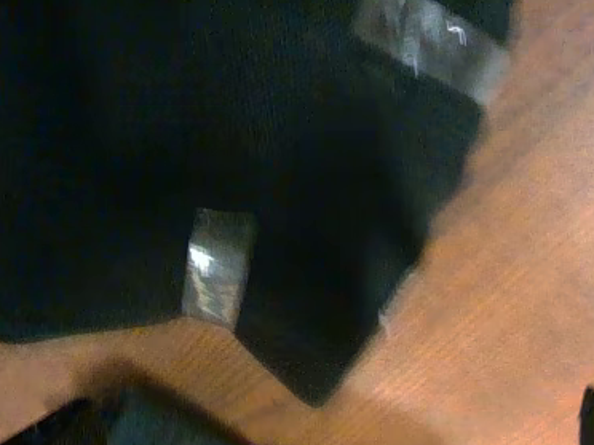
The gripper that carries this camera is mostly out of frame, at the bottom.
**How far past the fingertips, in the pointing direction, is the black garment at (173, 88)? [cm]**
The black garment at (173, 88) lies ahead of the gripper tips, along the gripper axis, by 9.4 cm.

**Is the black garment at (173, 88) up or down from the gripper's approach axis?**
To aim directly at the black garment at (173, 88), the end effector must shift, in its own frame, up.

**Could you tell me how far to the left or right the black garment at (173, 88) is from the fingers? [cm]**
The lateral shift required before the jaws line up with the black garment at (173, 88) is 4.6 cm left.

